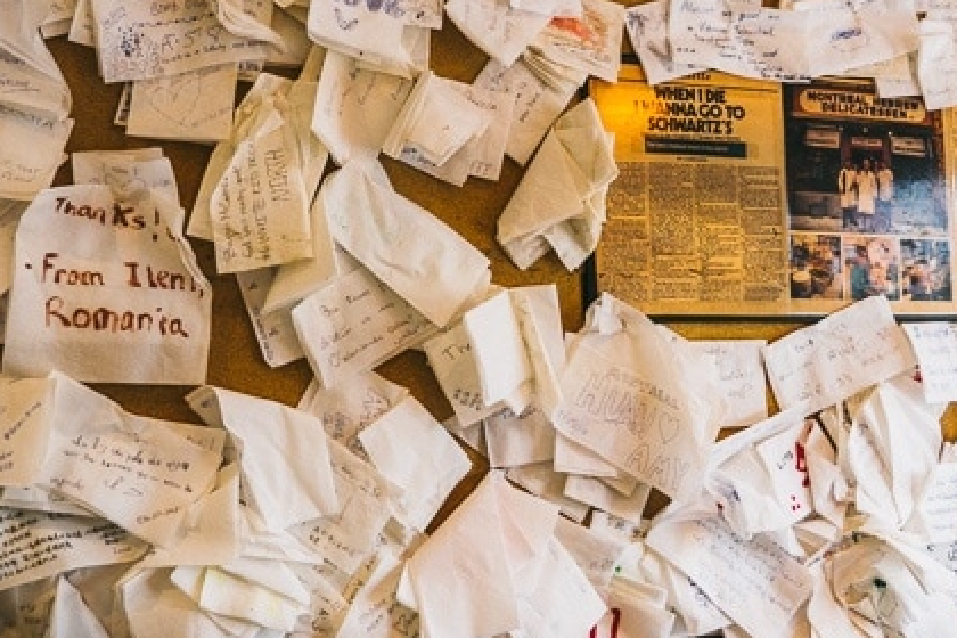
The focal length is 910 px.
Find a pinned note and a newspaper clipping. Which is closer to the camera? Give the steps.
Pinned note: at (105, 290), depth ≈ 70.9 cm
Newspaper clipping: at (832, 199), depth ≈ 87.3 cm
Depths: 70.9 < 87.3
Closer to the camera: pinned note
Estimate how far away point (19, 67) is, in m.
0.696
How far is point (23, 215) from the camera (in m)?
0.689
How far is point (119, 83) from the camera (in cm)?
72.2
